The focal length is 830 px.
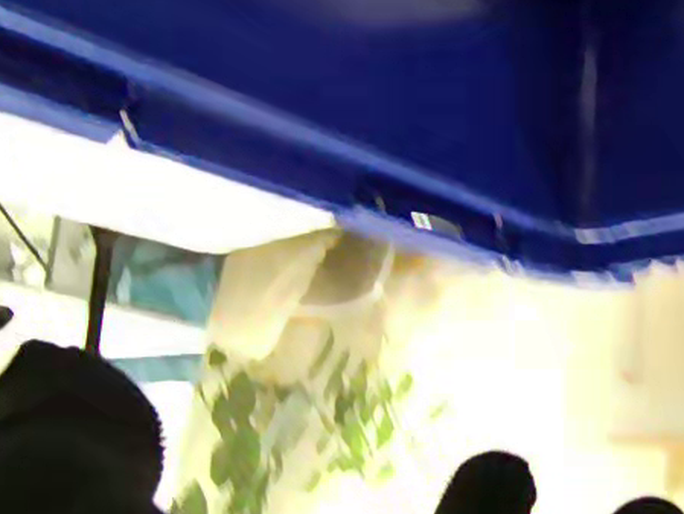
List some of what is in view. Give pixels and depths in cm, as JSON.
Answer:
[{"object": "blue box wall", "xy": [351, 41], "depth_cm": 27.0}]

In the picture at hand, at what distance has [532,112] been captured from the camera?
12.23 inches

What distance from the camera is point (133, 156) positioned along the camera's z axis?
74.9 centimetres

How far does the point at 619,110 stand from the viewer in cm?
30.9

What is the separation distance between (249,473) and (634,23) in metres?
0.747

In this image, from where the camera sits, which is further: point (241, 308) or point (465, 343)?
point (241, 308)

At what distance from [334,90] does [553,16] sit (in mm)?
110

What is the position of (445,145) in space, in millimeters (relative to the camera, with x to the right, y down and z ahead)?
(36, -37, 285)

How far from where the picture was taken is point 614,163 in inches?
11.99

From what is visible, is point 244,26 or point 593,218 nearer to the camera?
point 244,26

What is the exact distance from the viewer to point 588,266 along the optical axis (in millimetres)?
310

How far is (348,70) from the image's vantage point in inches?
10.56

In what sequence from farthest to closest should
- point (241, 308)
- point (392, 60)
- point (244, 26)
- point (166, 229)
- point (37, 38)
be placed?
1. point (241, 308)
2. point (166, 229)
3. point (392, 60)
4. point (244, 26)
5. point (37, 38)

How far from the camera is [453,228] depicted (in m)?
0.295

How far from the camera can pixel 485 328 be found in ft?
2.609

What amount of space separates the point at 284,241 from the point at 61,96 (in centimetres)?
83.7

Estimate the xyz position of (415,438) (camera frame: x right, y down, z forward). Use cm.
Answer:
(7.2, 17.5, 80.3)
